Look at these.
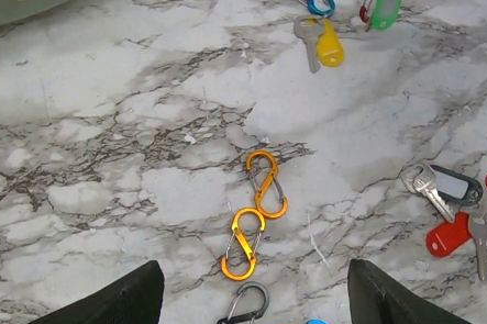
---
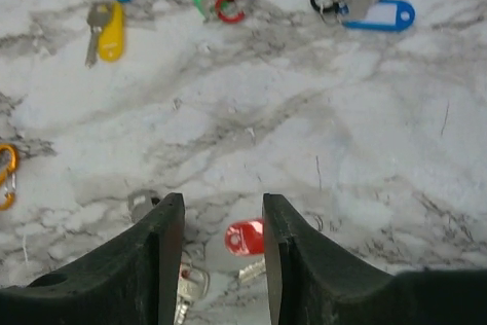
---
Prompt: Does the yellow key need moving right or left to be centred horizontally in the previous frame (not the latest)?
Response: left

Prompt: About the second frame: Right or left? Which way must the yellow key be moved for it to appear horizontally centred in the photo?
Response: right

